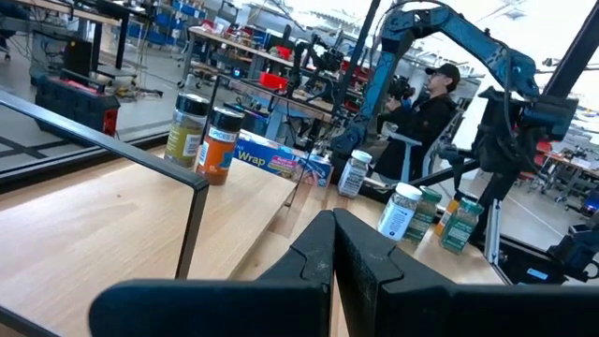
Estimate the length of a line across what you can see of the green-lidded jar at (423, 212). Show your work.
Physical size ≈ 11.0 cm
Opposite edges: (414, 243), (431, 189)
Apparent size = sqrt((431 - 414)^2 + (243 - 189)^2) = 57 px
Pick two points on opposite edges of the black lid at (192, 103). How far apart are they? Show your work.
Physical size ≈ 4.2 cm
Opposite edges: (177, 100), (208, 108)
Apparent size = sqrt((208 - 177)^2 + (108 - 100)^2) = 32 px
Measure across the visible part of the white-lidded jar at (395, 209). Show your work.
Physical size ≈ 4.7 cm
Opposite edges: (386, 205), (411, 217)
Apparent size = sqrt((411 - 386)^2 + (217 - 205)^2) = 28 px
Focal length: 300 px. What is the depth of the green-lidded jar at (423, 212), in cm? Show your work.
Depth = focal length * physical size / apparent size = 300 * 11.0 / 57 = 57.9 cm
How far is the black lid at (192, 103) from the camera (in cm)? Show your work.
Depth = focal length * physical size / apparent size = 300 * 4.2 / 32 = 39.4 cm
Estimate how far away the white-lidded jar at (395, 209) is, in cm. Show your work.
Depth = focal length * physical size / apparent size = 300 * 4.7 / 28 = 50.4 cm
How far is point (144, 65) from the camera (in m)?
3.71
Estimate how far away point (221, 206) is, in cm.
39.4
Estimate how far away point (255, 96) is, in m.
2.29
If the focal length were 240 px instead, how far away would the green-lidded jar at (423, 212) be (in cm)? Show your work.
Depth = focal length * physical size / apparent size = 240 * 11.0 / 57 = 46.3 cm
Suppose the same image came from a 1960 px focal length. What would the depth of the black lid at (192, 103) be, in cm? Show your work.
Depth = focal length * physical size / apparent size = 1960 * 4.2 / 32 = 257.2 cm
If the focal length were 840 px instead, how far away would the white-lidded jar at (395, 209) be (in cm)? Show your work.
Depth = focal length * physical size / apparent size = 840 * 4.7 / 28 = 141.0 cm
